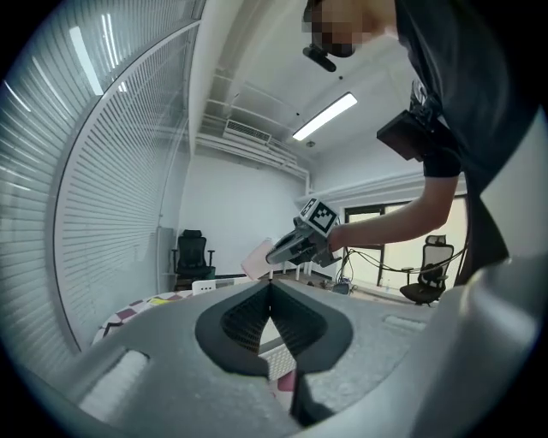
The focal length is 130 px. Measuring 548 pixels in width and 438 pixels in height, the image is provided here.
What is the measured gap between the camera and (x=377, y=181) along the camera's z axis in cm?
184.5

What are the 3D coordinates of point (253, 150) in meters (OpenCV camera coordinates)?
(-0.382, -1.447, 2.618)

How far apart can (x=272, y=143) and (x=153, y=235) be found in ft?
9.764

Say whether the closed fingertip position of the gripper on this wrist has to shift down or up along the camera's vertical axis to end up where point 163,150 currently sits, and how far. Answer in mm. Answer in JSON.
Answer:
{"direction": "up", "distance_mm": 645}

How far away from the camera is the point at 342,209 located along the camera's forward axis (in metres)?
3.052

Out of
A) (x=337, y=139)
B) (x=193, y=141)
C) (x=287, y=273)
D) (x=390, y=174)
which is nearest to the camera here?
(x=390, y=174)

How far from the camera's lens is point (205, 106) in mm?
1904

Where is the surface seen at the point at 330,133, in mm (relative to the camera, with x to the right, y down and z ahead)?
(1367, -1957, 2568)

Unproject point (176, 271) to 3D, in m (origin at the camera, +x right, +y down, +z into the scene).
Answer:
(-1.440, 0.827, 1.633)

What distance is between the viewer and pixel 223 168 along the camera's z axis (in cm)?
277.2

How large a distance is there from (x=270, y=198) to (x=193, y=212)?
6.049 ft

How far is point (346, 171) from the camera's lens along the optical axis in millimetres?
2763

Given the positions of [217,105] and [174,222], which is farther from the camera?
[217,105]

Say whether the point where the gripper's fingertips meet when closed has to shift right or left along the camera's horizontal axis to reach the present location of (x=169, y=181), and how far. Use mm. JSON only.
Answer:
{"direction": "left", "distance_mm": 1160}

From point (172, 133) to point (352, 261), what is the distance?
4009 mm

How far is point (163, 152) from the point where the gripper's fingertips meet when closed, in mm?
1385

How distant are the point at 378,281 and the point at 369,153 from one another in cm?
279.3

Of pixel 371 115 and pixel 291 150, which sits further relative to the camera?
pixel 291 150

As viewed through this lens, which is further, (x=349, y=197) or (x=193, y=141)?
(x=349, y=197)

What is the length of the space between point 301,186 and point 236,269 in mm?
3001

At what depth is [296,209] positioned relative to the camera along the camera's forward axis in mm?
3777

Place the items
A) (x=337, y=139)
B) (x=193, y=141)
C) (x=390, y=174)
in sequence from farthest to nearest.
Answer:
1. (x=337, y=139)
2. (x=193, y=141)
3. (x=390, y=174)

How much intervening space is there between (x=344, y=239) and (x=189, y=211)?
273.9 cm

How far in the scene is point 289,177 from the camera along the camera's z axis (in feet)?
12.277

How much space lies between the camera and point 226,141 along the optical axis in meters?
2.305

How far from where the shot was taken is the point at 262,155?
275.3 centimetres

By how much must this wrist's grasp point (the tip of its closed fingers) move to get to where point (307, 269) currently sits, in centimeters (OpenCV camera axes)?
(99.1, 139.5, 324.2)
